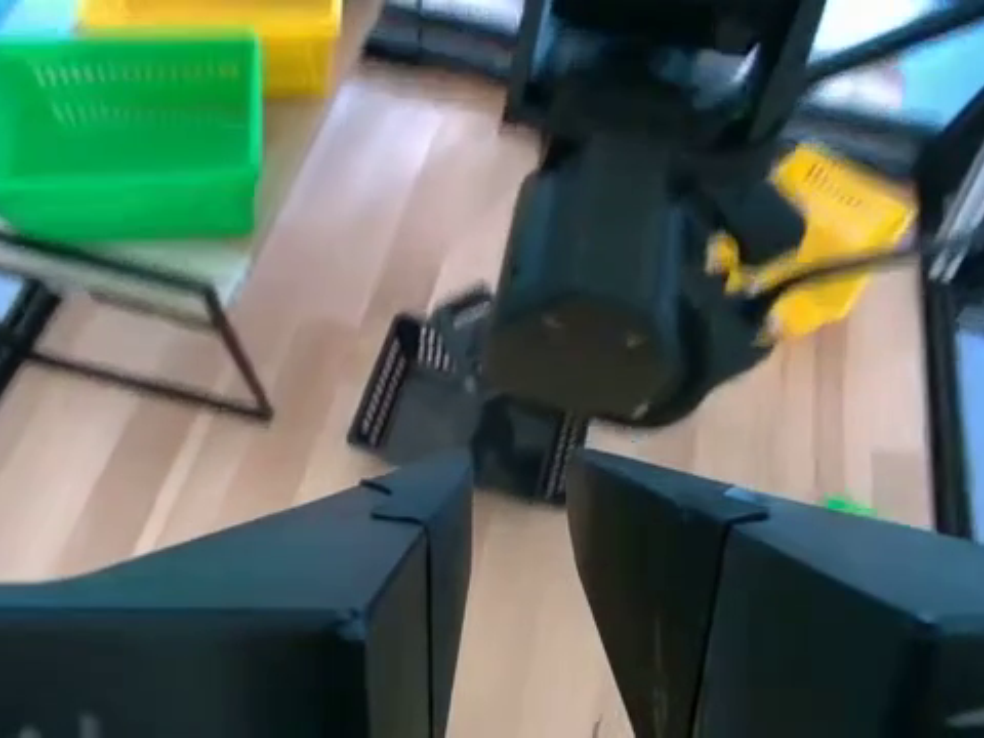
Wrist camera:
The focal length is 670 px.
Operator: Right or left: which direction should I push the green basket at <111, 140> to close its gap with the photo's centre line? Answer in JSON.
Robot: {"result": "right"}
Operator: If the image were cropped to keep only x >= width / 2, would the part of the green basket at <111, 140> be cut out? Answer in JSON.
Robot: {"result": "yes"}
